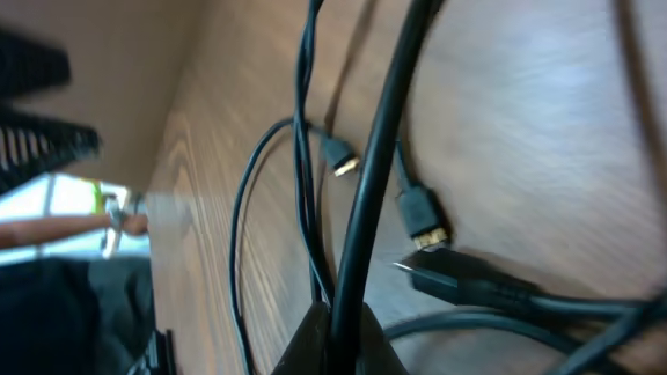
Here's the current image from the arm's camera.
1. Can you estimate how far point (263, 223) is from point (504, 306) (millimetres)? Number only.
206
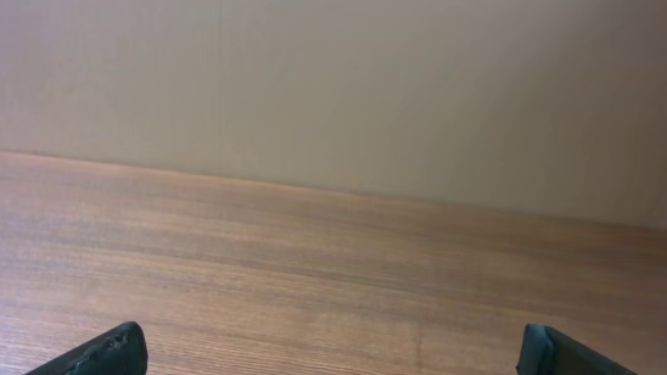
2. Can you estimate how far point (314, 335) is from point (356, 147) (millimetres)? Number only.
332
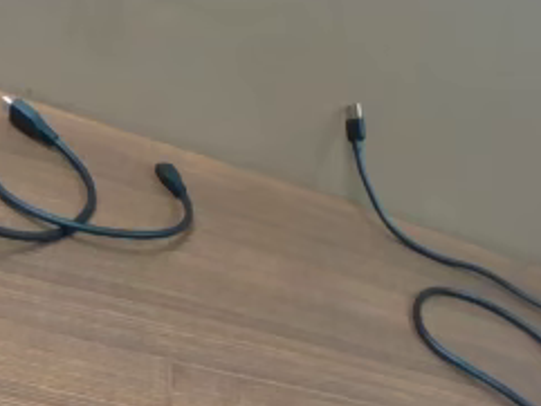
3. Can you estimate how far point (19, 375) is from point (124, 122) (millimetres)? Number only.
324
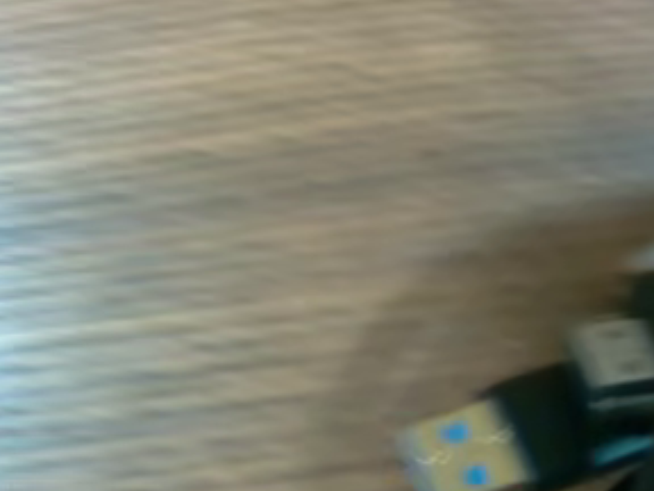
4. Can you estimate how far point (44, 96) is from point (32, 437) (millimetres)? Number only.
48
